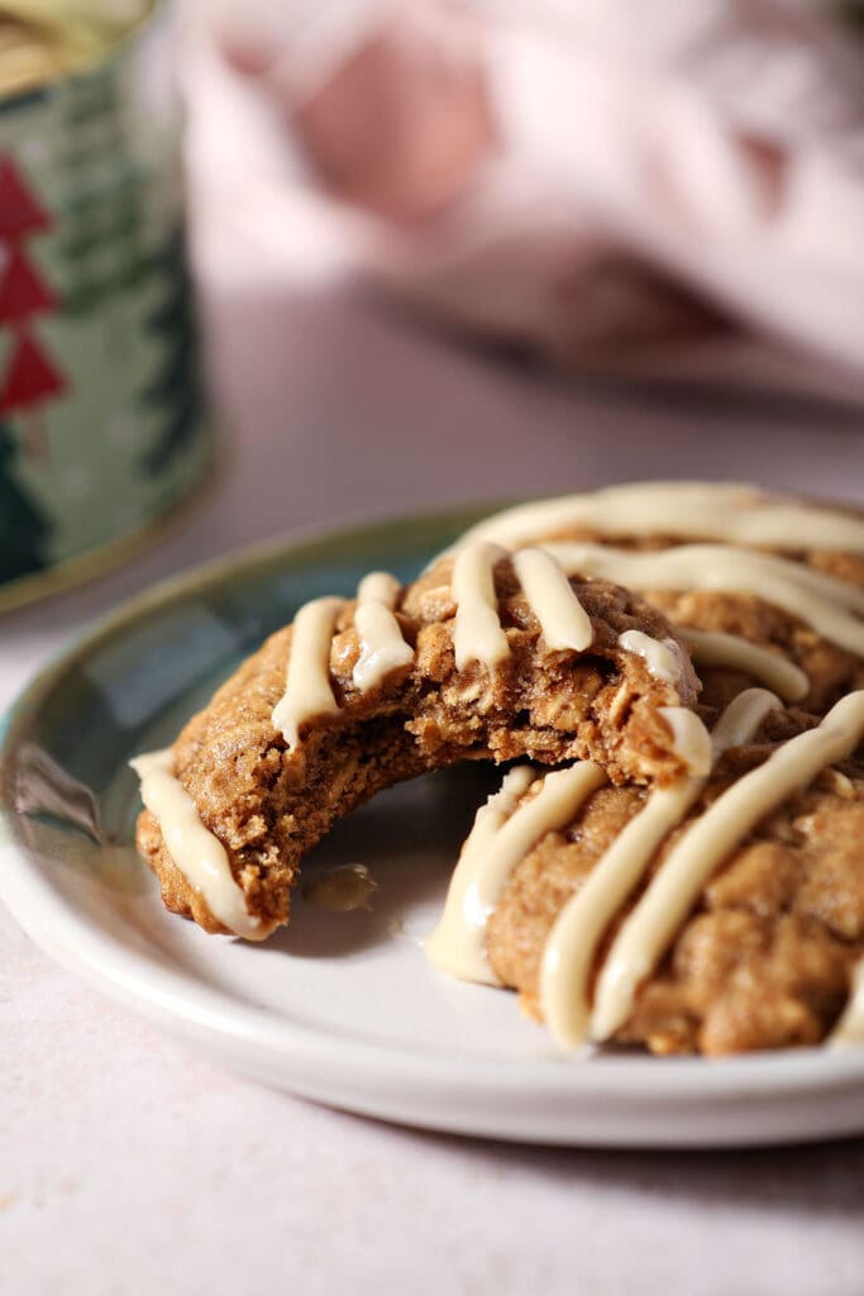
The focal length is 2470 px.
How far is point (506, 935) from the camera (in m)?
0.299
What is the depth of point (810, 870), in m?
0.295
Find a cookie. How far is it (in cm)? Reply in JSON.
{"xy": [406, 716], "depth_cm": 32.8}
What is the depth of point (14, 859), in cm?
31.8
